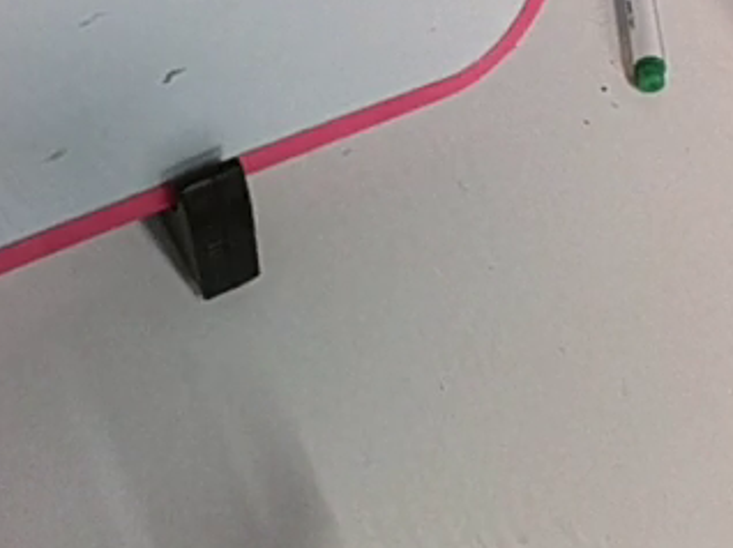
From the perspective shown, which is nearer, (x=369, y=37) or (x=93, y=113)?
(x=93, y=113)

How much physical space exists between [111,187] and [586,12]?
17.7 centimetres

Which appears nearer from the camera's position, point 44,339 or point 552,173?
point 44,339

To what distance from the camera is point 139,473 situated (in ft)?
0.47

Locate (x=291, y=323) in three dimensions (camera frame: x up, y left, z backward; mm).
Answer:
(-11, 16, -168)

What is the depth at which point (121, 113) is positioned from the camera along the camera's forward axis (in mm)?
123

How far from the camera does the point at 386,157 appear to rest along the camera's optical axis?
19.2 cm

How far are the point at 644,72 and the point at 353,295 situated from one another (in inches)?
5.08

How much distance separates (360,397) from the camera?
168mm

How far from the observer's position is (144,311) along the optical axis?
0.16 metres

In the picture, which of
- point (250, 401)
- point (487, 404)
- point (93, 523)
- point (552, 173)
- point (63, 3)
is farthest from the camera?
point (552, 173)

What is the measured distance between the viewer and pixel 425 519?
0.16 metres

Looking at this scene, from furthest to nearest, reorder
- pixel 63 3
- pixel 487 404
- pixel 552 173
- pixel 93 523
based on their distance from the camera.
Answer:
pixel 552 173 > pixel 487 404 > pixel 93 523 > pixel 63 3

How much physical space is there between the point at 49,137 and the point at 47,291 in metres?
0.04

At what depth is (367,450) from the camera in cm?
16.4

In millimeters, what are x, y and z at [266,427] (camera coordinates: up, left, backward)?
(-31, 20, -158)

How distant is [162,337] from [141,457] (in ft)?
0.08

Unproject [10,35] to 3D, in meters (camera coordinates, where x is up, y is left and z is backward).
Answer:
(0.033, 0.049, -0.097)

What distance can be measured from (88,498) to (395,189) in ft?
0.33

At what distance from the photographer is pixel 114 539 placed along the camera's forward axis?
139 millimetres

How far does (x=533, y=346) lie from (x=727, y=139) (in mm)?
122

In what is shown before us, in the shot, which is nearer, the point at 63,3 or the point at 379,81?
the point at 63,3

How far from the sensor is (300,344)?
167mm
